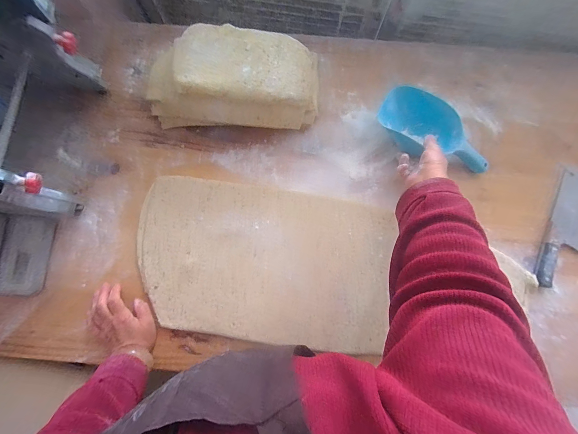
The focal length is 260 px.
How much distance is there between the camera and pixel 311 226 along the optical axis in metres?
0.545

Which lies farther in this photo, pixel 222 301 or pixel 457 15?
pixel 457 15

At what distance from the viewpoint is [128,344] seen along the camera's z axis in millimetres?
474

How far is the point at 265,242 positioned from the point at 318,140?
0.265m

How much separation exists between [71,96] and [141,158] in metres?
0.199

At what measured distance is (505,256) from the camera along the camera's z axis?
1.766 feet

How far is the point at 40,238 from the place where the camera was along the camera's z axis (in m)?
0.530

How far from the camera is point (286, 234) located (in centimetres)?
54.4

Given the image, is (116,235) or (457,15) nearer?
(116,235)

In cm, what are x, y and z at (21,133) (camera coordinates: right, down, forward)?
(-53.3, -16.6, 50.7)

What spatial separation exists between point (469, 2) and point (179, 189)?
2.694 feet

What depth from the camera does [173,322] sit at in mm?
508

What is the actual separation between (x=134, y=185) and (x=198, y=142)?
0.566 ft

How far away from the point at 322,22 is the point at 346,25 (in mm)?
68

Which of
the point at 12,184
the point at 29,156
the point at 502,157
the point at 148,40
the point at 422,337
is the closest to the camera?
the point at 422,337

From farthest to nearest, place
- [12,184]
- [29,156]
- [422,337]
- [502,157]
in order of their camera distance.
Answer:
[502,157] > [29,156] > [12,184] > [422,337]

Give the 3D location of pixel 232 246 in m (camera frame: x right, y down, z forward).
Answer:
(-0.119, 0.063, 0.539)

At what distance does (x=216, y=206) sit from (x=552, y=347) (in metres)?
0.748

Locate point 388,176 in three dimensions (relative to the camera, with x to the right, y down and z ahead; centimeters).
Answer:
(22.1, -9.0, 56.8)

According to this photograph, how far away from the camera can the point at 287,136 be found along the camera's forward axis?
60.1 cm

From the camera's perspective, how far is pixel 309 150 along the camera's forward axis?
59.2 centimetres

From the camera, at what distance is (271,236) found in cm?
54.4

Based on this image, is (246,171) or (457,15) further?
(457,15)
